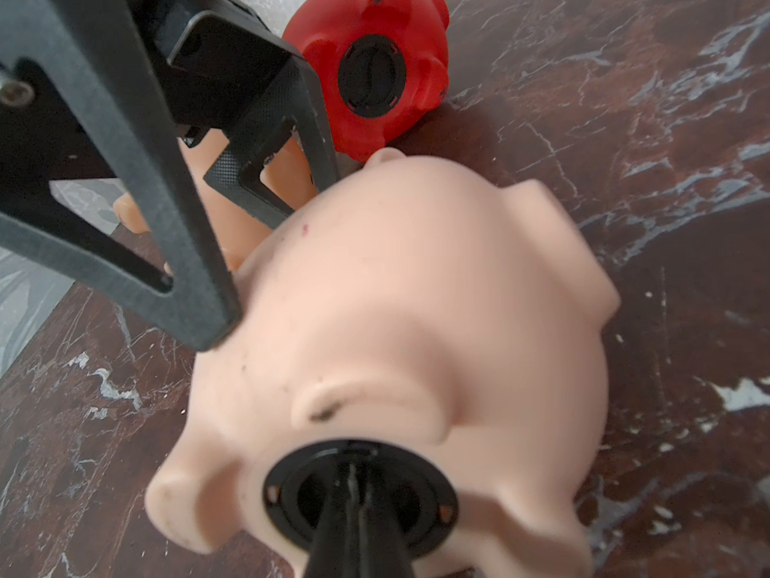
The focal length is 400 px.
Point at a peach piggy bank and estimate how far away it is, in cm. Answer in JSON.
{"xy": [432, 297], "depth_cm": 7.7}
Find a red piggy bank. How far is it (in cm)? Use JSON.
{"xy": [365, 29], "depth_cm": 23.0}
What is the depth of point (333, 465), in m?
0.086
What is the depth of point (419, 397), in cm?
6.6
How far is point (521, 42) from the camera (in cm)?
27.6
